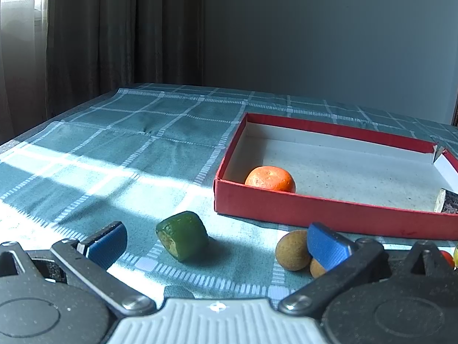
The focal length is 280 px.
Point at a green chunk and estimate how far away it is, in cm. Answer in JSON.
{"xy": [182, 235], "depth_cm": 17.6}
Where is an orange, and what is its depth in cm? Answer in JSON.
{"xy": [272, 178], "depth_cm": 22.7}
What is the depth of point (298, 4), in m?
1.059
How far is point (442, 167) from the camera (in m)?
0.309
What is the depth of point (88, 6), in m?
0.723
